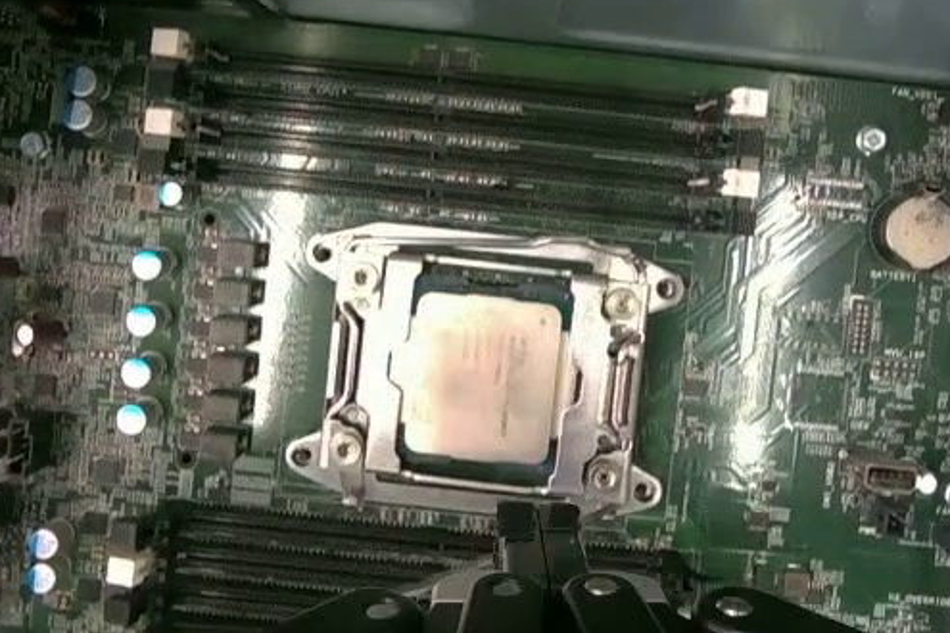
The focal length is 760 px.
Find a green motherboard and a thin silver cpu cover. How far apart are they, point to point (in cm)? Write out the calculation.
Green motherboard: at (801, 353), depth ≈ 20.9 cm
Thin silver cpu cover: at (618, 398), depth ≈ 20.2 cm
Gap across the image ≈ 5.3 cm
Depth gap = 20.9 − 20.2 = 0.7 cm
Straight-line distance = √(gap across the image² + depth gap²) = √(5.3² + 0.7²) = 5.3 cm
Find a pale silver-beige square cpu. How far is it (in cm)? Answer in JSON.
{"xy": [478, 380], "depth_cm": 20.0}
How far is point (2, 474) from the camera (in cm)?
20.7
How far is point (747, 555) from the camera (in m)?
0.21
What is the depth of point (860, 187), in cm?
20.8
